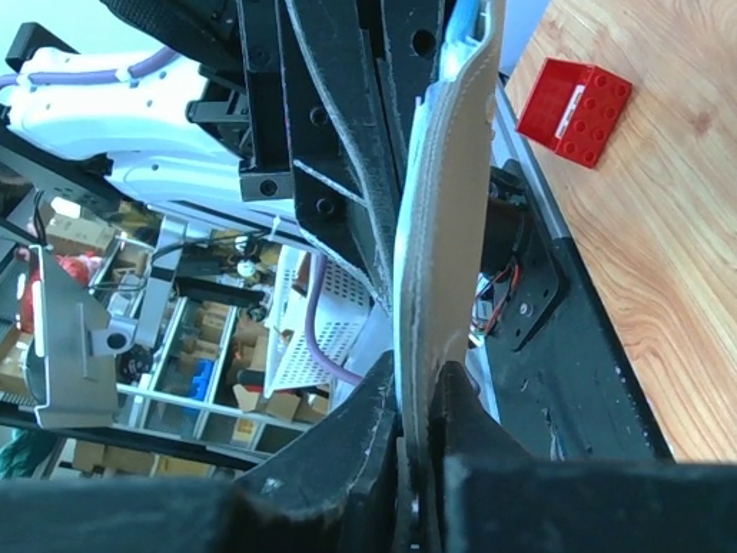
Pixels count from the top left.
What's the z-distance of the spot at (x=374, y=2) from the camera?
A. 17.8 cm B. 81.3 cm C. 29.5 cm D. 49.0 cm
A.
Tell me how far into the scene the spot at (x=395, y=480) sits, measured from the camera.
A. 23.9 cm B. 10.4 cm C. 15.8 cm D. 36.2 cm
B.
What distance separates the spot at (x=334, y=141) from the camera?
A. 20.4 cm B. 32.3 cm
A.
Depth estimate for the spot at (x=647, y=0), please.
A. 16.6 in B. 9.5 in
A.
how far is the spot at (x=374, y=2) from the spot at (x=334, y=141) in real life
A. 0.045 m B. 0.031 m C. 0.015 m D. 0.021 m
A.
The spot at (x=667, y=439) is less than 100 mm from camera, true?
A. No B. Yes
A.
